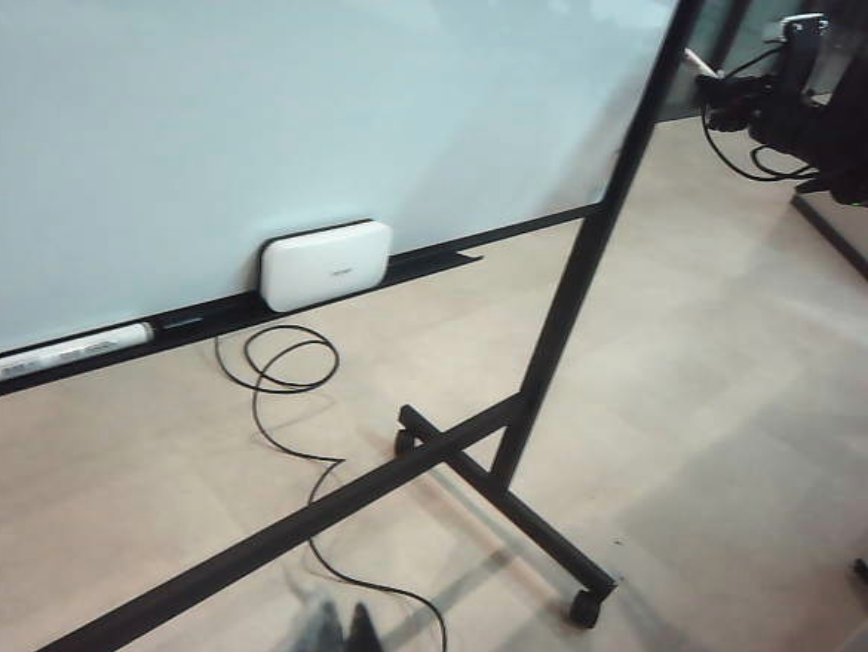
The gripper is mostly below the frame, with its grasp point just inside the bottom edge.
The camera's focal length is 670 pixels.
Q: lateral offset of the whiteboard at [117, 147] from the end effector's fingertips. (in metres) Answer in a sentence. Relative to the jaws, the side-to-side position of the whiteboard at [117, 147] is 0.174 m left.
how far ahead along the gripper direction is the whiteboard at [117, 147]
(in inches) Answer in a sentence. For the fingertips to be even with the whiteboard at [117, 147], the arm must advance 14.5 in.
